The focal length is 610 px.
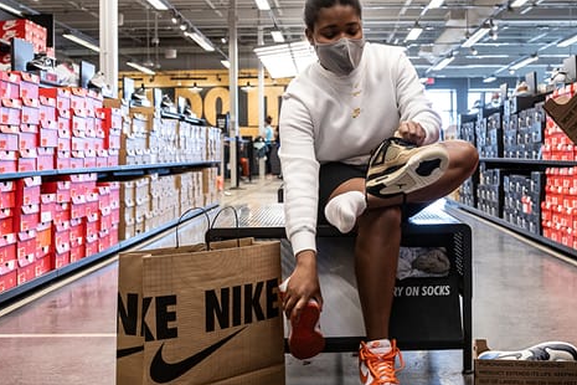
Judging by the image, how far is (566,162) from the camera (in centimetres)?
486

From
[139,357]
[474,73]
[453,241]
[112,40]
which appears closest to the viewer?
[139,357]

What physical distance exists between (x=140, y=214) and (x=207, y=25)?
45.8 ft

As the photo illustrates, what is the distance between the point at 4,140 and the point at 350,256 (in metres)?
2.30

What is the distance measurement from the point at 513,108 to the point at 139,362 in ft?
19.1

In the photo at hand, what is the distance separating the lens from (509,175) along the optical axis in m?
6.54

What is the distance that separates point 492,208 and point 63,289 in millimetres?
5253

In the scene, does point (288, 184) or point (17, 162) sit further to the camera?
point (17, 162)

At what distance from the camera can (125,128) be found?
578cm

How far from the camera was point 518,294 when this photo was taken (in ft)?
11.1

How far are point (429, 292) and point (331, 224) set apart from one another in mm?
457

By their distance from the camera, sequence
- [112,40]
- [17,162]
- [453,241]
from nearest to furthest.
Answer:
[453,241]
[17,162]
[112,40]

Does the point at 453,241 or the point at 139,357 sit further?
the point at 453,241

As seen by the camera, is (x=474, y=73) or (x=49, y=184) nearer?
(x=49, y=184)

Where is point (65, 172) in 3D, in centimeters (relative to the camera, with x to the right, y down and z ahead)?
(-147, -14, 429)

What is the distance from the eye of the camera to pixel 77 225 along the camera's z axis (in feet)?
14.6

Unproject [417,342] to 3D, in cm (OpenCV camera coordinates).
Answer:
(43, 49, 201)

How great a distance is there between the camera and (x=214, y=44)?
71.3 feet

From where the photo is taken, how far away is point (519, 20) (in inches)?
627

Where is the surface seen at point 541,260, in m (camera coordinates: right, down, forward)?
(1.95, 0.52, 4.56)

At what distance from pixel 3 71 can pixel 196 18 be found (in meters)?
15.0

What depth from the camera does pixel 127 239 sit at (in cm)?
561

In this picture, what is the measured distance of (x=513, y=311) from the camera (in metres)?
2.98
